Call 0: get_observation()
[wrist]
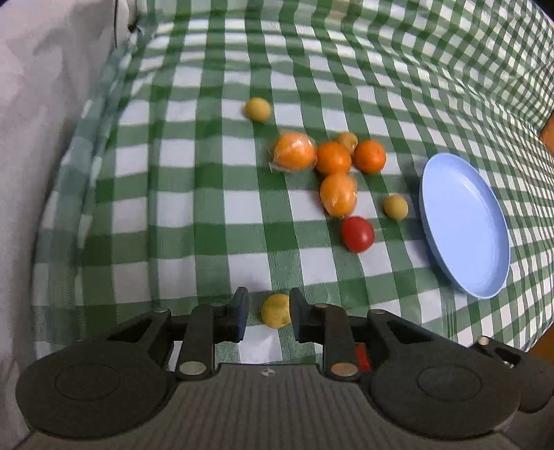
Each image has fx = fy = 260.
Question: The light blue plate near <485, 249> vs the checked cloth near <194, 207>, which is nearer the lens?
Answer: the checked cloth

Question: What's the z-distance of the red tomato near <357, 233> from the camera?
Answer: around 216 millimetres

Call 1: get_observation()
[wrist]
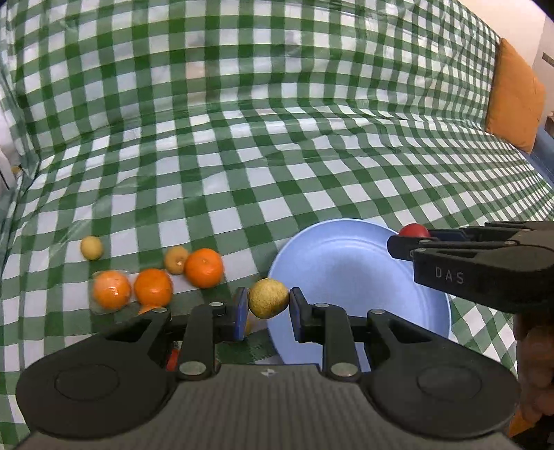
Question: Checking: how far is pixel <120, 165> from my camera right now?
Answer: around 328 millimetres

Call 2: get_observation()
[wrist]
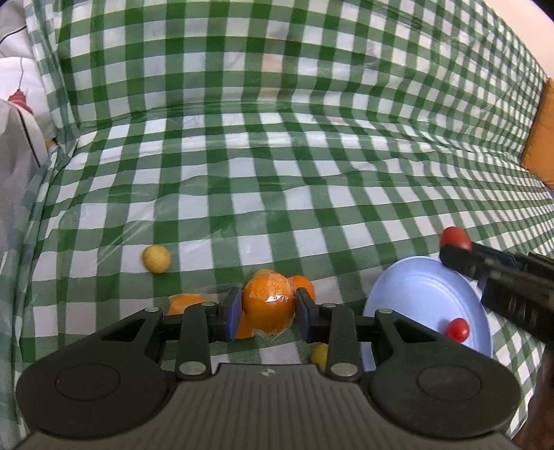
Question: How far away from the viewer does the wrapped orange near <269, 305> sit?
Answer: around 134 millimetres

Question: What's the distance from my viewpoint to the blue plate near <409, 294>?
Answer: around 250 millimetres

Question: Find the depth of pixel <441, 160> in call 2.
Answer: around 414 millimetres

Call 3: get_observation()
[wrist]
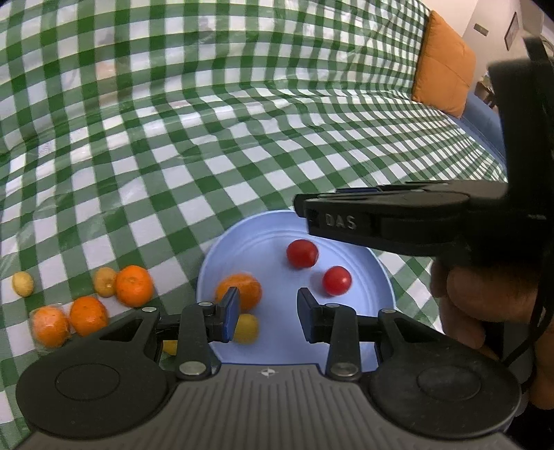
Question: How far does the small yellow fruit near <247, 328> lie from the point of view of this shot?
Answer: around 200 millimetres

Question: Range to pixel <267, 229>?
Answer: around 275 millimetres

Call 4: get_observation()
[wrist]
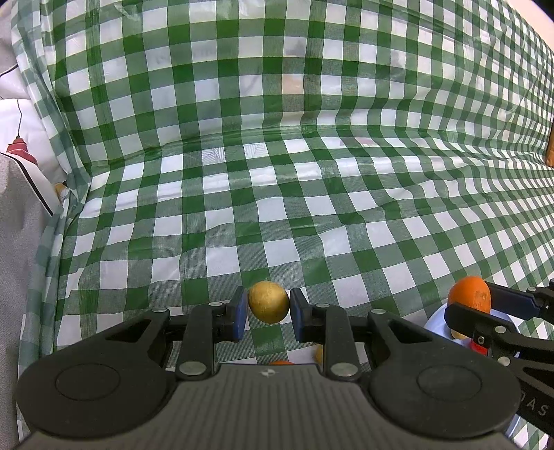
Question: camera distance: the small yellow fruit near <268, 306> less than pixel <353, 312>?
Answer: yes

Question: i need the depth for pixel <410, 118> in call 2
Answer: around 470 millimetres

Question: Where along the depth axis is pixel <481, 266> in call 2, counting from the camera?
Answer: around 118 millimetres

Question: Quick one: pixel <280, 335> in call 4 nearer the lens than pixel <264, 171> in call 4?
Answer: yes

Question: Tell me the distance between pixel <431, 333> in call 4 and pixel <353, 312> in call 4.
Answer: around 171 millimetres

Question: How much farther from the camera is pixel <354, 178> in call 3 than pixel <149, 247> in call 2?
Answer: 173 millimetres

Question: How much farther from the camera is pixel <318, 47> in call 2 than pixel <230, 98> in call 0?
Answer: 76 millimetres

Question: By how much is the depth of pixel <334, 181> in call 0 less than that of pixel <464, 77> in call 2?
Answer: 168 millimetres

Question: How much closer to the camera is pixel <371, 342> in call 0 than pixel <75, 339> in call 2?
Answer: 83 millimetres

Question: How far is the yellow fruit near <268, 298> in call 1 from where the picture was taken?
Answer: around 140 millimetres

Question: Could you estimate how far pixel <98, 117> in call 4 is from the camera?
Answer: around 275 millimetres

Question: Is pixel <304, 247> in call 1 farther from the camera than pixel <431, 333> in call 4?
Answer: yes

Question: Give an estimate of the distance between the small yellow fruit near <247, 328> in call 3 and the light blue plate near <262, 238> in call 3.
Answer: around 103 millimetres

